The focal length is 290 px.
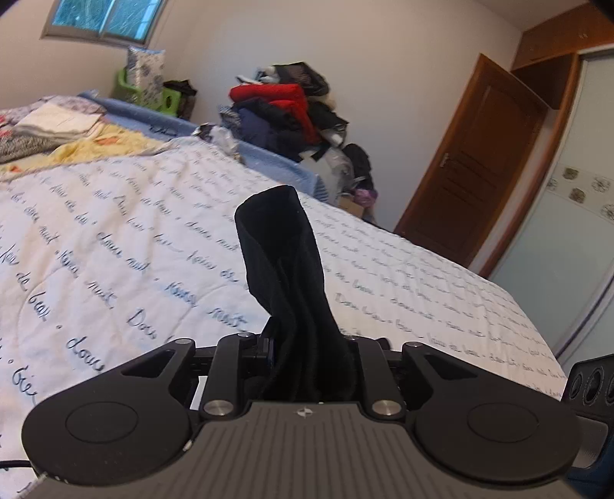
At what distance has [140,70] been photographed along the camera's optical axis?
160.4 cm

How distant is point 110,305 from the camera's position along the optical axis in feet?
0.790

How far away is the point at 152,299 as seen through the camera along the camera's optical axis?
0.278 meters

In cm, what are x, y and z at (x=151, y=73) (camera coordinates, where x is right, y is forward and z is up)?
(-125.8, 173.0, 151.1)

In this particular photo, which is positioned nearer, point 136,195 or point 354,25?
point 136,195

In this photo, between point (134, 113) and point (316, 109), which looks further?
point (316, 109)

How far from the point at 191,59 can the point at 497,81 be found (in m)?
2.962

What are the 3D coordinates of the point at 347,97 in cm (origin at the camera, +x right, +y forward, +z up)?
(36.6, 218.6, 139.0)

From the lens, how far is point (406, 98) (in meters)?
2.100

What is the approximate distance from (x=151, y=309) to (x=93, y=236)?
0.142 m

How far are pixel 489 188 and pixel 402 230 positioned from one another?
3.208 ft

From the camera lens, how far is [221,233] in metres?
0.442

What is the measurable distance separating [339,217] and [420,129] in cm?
200.3

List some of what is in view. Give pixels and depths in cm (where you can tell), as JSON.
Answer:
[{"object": "black pants", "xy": [286, 261]}, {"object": "sliding wardrobe", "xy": [568, 215]}, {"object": "wooden door", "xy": [472, 161], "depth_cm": 219.1}]

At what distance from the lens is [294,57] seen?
2085mm

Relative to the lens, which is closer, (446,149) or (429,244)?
(446,149)

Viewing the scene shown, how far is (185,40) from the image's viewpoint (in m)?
2.086

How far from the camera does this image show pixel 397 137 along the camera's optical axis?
7.426 feet
